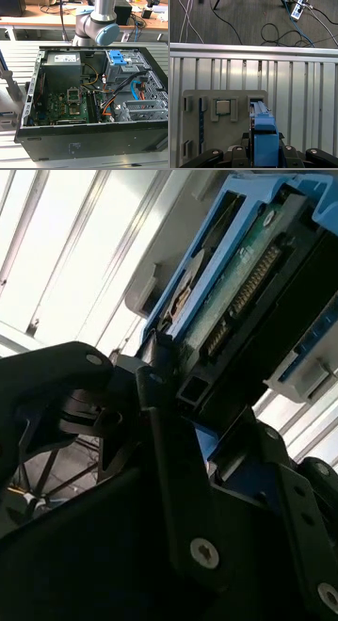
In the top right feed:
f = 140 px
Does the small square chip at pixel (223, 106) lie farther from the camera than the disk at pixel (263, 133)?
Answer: yes
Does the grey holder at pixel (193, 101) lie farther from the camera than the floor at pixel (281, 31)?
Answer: no
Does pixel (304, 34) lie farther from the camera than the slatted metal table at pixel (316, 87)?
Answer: yes
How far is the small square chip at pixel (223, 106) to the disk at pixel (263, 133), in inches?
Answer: About 8.8 in.
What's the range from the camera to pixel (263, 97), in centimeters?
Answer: I'd say 30.8 cm.
